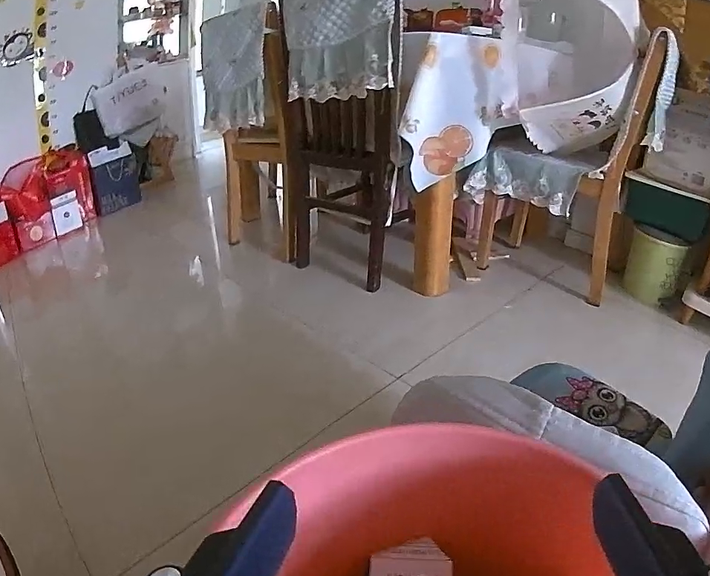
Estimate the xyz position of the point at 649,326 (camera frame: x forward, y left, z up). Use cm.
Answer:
(118.9, -89.9, -9.4)

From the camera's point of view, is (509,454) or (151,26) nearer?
(509,454)

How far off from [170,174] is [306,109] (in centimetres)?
203.7

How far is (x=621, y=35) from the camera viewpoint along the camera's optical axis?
0.911 m

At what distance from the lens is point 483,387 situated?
302 mm

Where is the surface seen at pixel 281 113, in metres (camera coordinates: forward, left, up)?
(1.311, 0.237, 0.531)

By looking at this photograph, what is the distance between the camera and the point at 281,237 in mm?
1835

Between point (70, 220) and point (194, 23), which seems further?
point (194, 23)

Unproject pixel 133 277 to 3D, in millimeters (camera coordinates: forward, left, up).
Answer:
(1646, 876, 70)

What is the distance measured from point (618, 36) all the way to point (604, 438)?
3.777 feet

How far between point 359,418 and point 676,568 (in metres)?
0.911

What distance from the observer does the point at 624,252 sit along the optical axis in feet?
4.597

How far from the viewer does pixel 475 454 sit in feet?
0.694

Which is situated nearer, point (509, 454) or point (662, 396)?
point (509, 454)

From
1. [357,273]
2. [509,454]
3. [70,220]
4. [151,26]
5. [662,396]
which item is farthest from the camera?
[151,26]

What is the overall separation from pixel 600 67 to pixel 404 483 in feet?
4.044

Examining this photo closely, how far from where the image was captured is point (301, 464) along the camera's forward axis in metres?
0.200

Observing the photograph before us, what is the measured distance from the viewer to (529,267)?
1.527m

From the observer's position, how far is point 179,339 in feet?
4.083

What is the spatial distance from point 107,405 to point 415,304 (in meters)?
0.905

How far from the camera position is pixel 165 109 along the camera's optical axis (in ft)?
8.800

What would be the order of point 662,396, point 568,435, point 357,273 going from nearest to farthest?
1. point 568,435
2. point 662,396
3. point 357,273

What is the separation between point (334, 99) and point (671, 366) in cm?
119.4
